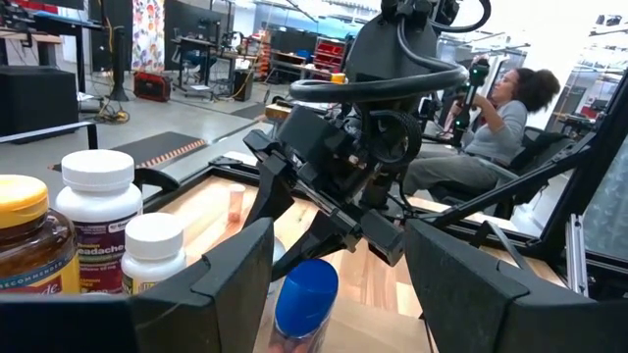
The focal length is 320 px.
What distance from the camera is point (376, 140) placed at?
25.3 cm

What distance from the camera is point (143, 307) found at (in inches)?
1.48

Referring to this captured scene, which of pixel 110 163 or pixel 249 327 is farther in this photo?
pixel 110 163

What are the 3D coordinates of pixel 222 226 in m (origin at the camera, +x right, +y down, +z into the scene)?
(-0.151, 0.077, 0.512)

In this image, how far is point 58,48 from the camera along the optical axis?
11.017ft

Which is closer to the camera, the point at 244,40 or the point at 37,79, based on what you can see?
the point at 37,79

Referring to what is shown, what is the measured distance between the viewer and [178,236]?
25.5 cm

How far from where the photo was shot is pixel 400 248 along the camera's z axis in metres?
0.282

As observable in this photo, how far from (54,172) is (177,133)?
1313mm

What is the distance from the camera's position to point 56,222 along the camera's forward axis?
214 millimetres

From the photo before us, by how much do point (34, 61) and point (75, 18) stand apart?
77.3 cm

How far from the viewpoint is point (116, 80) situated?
3734 mm

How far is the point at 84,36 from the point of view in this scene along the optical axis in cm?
352.9

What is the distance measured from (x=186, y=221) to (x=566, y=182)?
27.43 inches

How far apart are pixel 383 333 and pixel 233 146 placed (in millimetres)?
3247

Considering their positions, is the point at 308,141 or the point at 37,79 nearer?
the point at 308,141

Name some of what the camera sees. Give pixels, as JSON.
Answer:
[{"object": "person", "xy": [500, 108]}]

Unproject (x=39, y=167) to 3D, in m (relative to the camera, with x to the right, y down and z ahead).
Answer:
(-1.975, -0.084, 2.243)
